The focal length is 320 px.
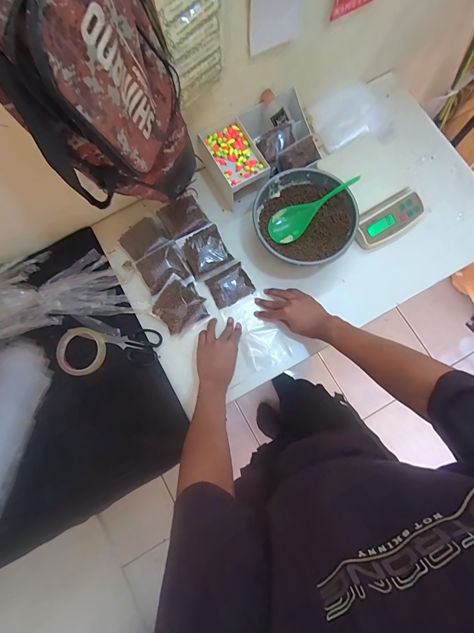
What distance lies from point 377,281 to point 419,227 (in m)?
0.153

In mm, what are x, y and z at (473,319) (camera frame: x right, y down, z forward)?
(972, 12, 1320)

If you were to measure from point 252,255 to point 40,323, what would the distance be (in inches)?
18.28

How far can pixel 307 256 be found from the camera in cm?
64.7

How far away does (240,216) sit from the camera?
72.4 centimetres

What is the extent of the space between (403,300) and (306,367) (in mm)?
664

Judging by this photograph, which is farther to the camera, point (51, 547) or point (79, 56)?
point (51, 547)

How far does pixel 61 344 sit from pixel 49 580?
73.1 centimetres

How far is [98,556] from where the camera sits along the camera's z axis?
1086mm

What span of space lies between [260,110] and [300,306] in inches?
16.73

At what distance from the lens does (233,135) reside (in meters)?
0.665

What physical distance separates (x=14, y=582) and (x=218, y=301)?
87.4 centimetres

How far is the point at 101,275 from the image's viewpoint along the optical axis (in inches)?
27.03

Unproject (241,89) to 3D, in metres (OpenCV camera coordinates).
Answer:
(0.009, -0.440, 0.623)

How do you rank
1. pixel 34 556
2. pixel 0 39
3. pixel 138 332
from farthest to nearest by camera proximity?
pixel 34 556 > pixel 138 332 > pixel 0 39

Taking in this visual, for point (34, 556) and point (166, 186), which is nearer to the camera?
point (166, 186)

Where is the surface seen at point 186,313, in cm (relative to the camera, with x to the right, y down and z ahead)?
(-10.2, -0.7, 65.1)

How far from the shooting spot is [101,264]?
69.3 centimetres

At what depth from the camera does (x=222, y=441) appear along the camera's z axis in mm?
457

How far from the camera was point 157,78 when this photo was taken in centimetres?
40.2

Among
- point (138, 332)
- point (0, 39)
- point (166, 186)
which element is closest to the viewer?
point (0, 39)

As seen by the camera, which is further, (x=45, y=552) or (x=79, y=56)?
(x=45, y=552)

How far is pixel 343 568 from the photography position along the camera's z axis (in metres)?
0.246
